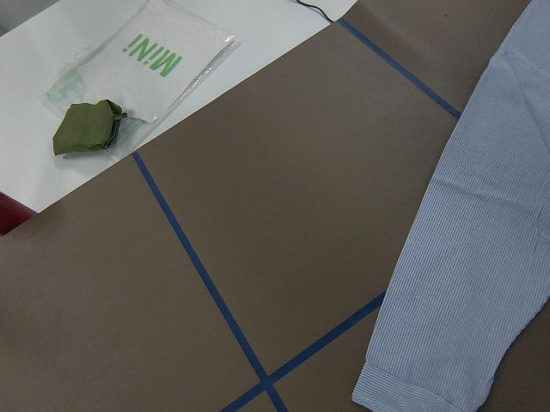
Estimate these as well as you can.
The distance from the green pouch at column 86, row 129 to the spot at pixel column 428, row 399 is 0.714 m.
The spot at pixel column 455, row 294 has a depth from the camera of 0.441 m.
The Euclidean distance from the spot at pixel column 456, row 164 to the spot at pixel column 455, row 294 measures 0.169 m.
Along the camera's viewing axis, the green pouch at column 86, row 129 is 0.760 m out.
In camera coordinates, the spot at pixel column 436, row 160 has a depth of 0.520 m.
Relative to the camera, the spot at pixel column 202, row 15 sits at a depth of 0.895 m.
